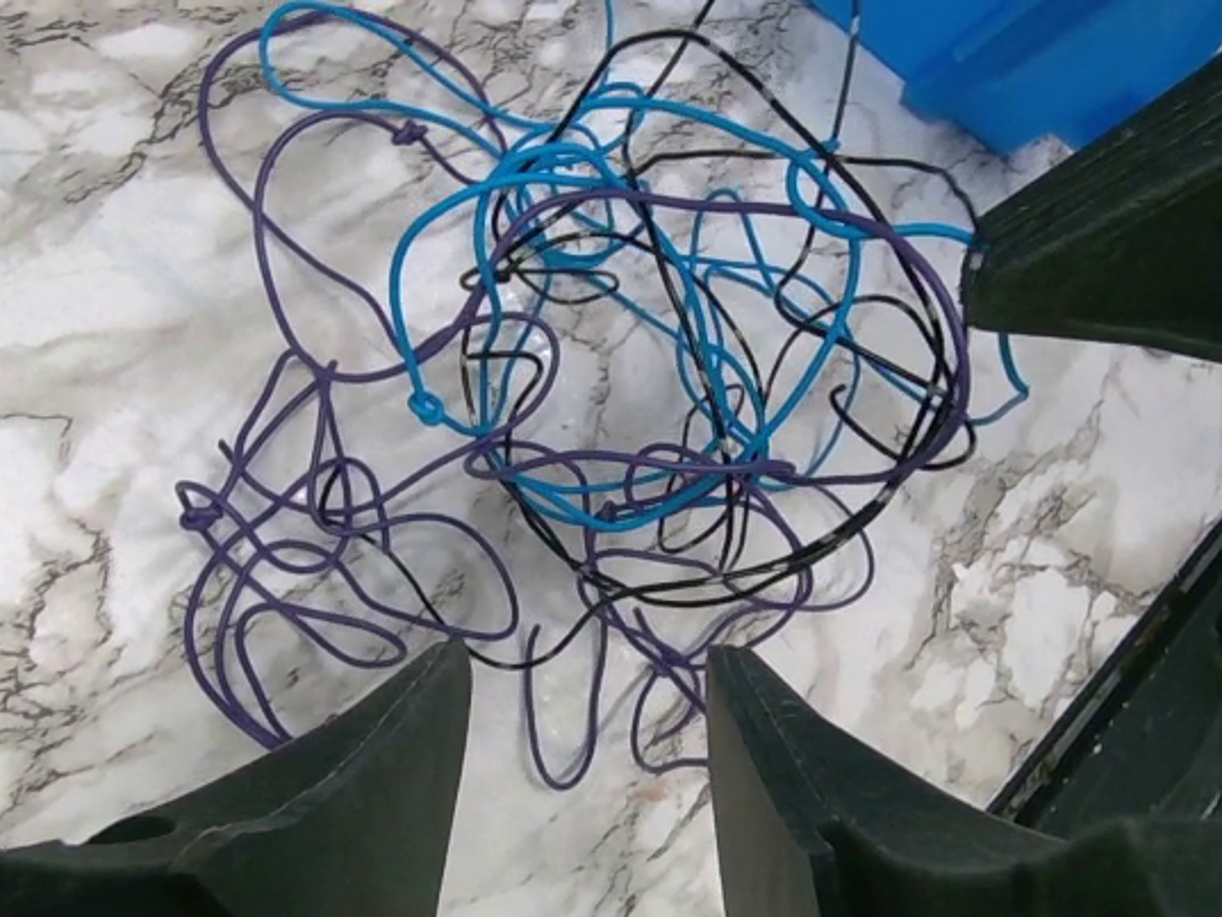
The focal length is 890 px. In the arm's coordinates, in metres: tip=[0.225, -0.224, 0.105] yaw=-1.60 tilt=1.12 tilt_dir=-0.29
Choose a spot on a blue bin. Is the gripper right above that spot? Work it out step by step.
Blue bin: pixel (1018, 69)
Where the gripper would land: (445, 686)
Gap right in the image ≈ 0.176 m
Gap up in the image ≈ 0.206 m
Image right, in the arm's axes = (cos(yaw), sin(yaw)) = (cos(-1.60), sin(-1.60)) = (-0.029, -1.000)
Image up, in the arm's axes = (-sin(yaw), cos(yaw)) = (1.000, -0.029)
Move = gap right × image right + gap up × image up = 0.176 × (-0.029, -1.000) + 0.206 × (1.000, -0.029) = (0.201, -0.182) m
Goal = tip + move = (0.225, -0.224) + (0.201, -0.182) = (0.426, -0.406) m
Distance to move = √(0.201² + (-0.182)²) = 0.271 m
Lined up (within 0.02 m)? 0.271 ≥ 0.02, so no
